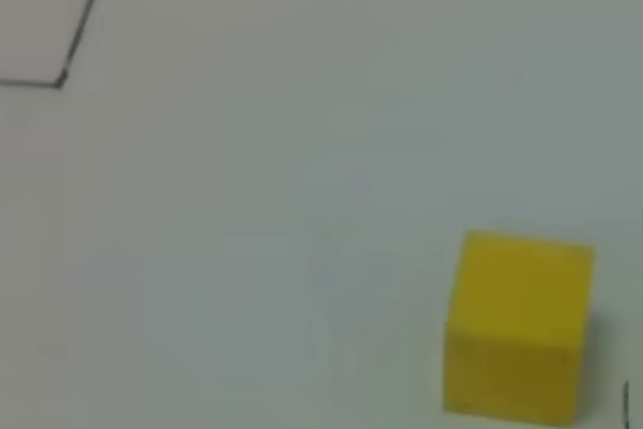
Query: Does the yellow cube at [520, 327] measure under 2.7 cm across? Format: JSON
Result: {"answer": false}
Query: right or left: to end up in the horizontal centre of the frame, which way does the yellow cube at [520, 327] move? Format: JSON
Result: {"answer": "left"}
